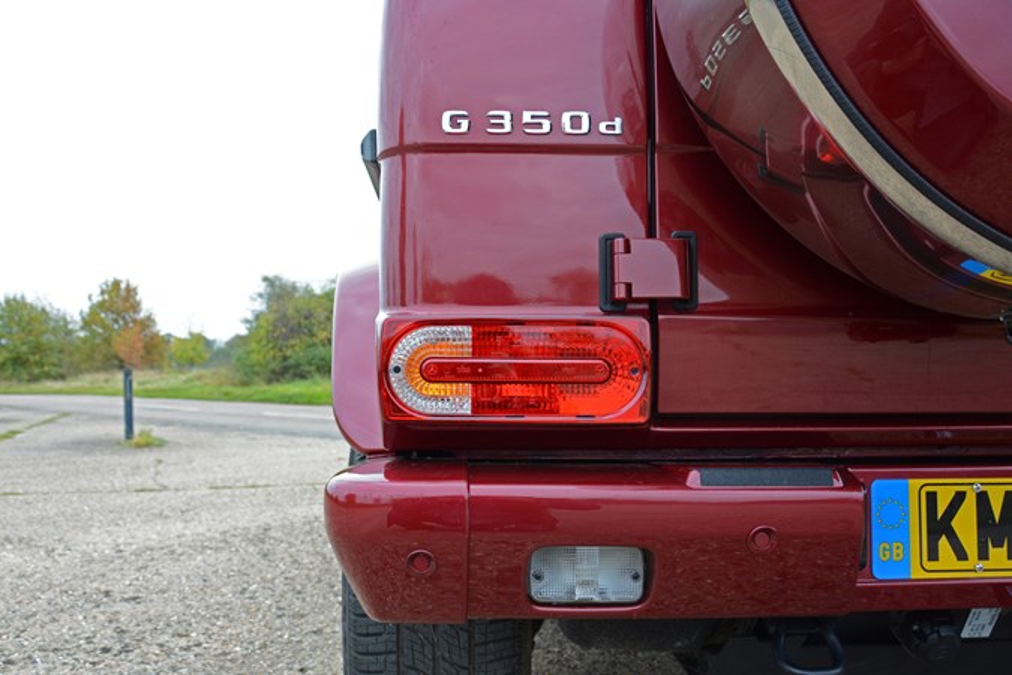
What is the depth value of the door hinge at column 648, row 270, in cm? About 135.8 cm.
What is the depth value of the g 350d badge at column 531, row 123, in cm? About 135.9 cm.
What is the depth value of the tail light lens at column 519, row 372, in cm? About 134.1 cm.
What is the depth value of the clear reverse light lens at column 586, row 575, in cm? About 132.8 cm.
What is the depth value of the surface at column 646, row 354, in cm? About 135.6 cm.
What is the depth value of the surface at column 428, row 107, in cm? About 136.4 cm.
